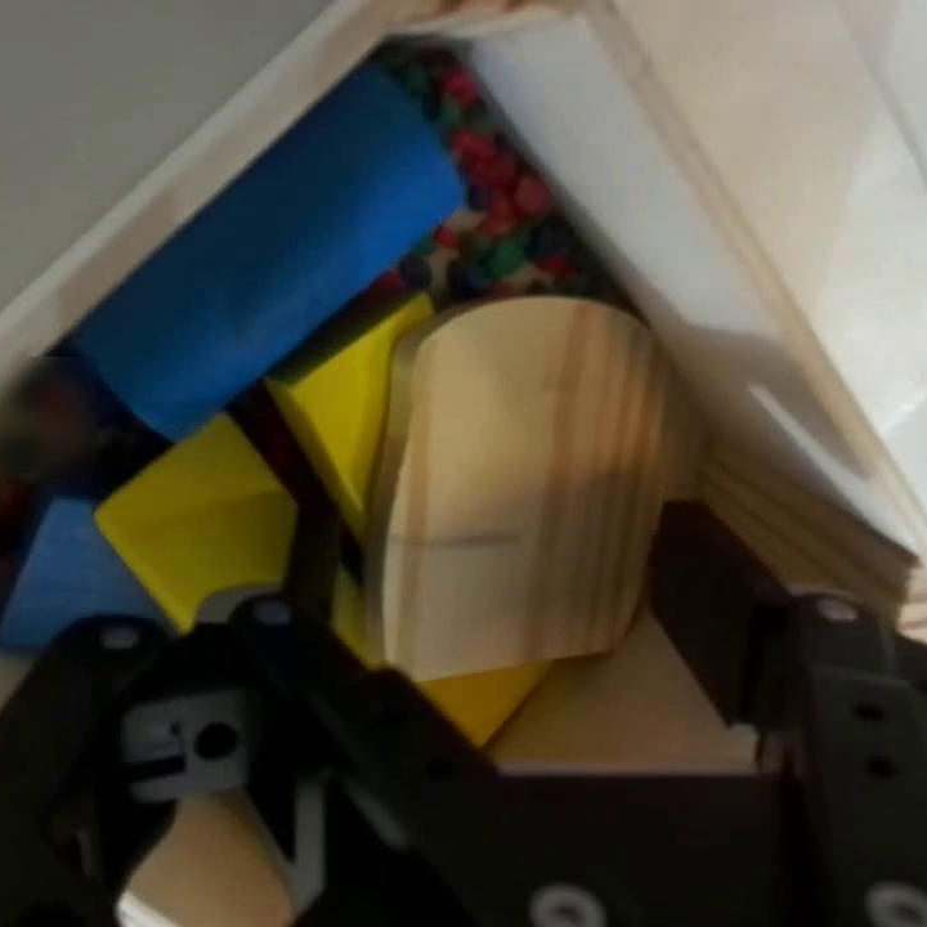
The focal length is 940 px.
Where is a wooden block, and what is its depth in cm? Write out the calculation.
Location: (524, 478)
Opposite edges: (505, 670), (565, 296)
Apparent span = √((565 − 505)² + (670 − 296)²) = 379 px
Physical span ≈ 7.0 cm
Depth = focal length × physical span / apparent span = 940 × 7.0 / 379 = 17.4 cm
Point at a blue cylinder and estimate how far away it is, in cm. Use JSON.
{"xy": [273, 251], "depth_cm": 13.9}
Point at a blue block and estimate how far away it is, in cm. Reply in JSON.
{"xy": [67, 581], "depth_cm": 15.8}
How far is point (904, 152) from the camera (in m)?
0.18
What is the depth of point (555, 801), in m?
0.09
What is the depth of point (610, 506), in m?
0.18
